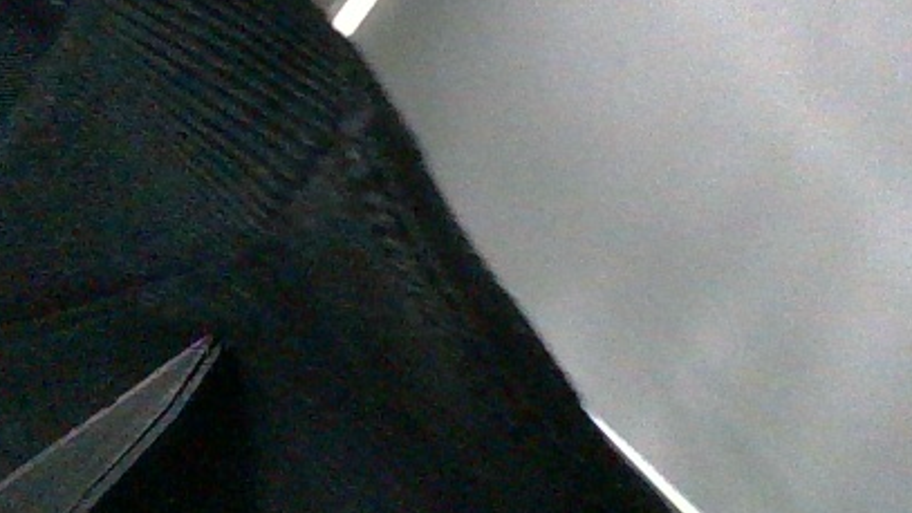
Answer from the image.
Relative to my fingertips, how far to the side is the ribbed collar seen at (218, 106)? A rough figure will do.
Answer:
Left 0.03 m.
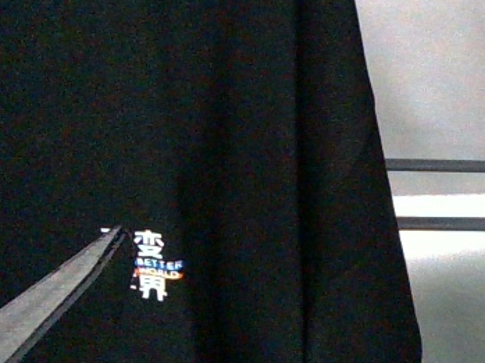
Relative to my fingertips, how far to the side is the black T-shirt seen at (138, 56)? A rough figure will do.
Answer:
Left 0.08 m.
